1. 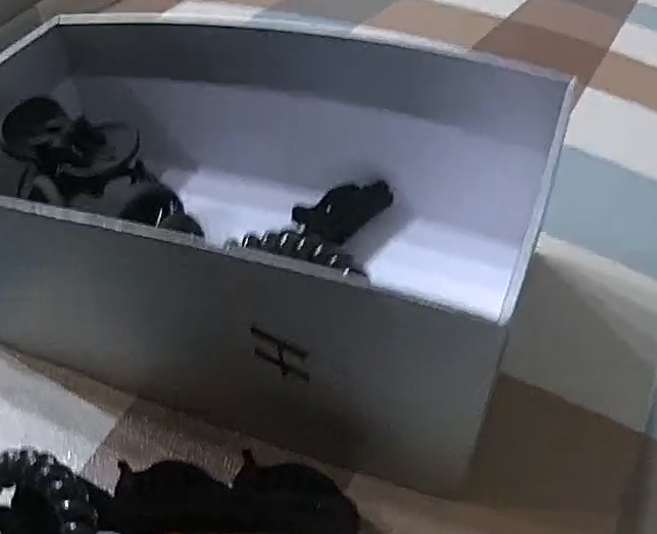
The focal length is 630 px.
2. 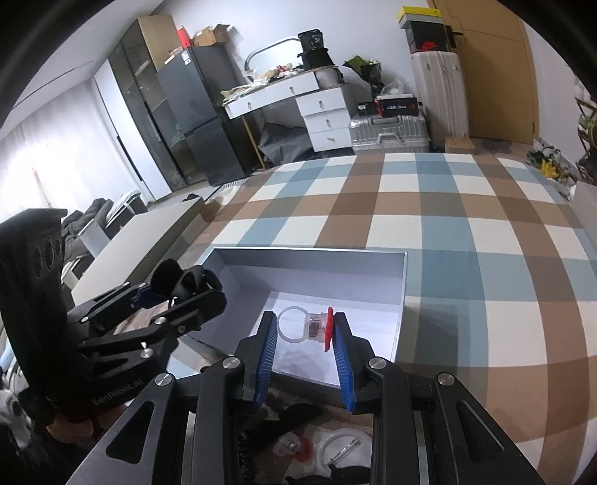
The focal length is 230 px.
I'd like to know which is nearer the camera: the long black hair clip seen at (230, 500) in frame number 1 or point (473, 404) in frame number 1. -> The nearer one is point (473, 404) in frame number 1.
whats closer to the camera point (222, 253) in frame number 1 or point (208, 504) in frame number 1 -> Point (222, 253) in frame number 1 is the nearer one.
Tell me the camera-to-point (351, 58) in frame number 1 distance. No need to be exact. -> Estimated at 18cm.
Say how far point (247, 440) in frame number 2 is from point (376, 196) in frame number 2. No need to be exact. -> That's roughly 33cm.
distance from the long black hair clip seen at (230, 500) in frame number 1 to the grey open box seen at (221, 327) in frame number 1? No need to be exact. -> About 4cm.
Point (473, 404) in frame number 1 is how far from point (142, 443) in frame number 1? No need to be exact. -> It's about 9cm.
